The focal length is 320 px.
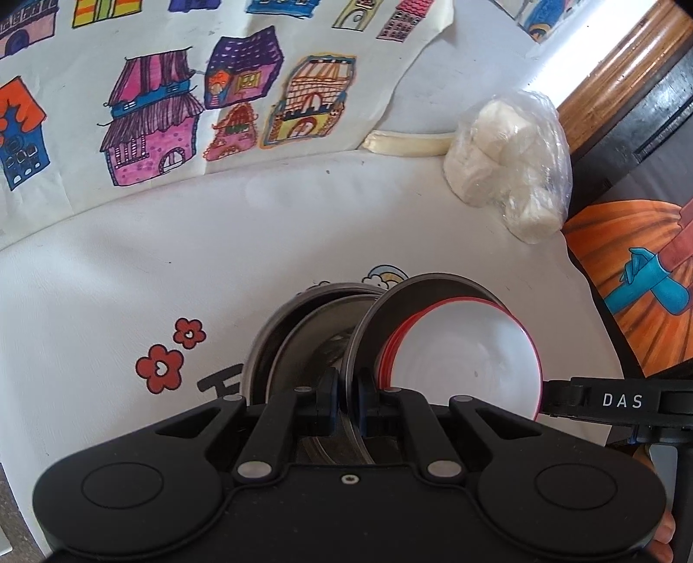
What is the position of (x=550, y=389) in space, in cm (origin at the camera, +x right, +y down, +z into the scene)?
(13.1, 5.9, 17.7)

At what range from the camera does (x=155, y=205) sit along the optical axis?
0.213 meters

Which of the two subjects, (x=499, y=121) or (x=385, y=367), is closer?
(x=385, y=367)

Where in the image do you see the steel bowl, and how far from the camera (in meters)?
[416,294], 0.162 meters

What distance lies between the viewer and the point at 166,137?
19.1 cm

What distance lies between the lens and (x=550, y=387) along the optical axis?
177 mm

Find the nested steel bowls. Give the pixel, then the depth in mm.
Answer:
(302,328), 199 mm

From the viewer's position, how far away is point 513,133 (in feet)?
0.984

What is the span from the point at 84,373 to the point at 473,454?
0.696ft

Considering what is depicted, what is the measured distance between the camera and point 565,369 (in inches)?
13.77

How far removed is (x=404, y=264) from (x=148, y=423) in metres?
0.249

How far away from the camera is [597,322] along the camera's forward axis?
1.479ft

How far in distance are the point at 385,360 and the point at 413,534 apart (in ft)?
0.331

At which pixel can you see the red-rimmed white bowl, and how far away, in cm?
(465, 365), 15.3 cm

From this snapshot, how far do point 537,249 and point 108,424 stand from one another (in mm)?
552

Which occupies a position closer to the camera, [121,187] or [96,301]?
[96,301]

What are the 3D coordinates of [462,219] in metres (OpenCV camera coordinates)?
(0.141, -0.099, 0.379)

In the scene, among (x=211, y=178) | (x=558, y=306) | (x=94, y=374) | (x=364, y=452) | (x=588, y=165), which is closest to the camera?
(x=364, y=452)

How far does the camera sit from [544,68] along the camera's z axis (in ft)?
1.259

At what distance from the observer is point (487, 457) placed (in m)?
0.064
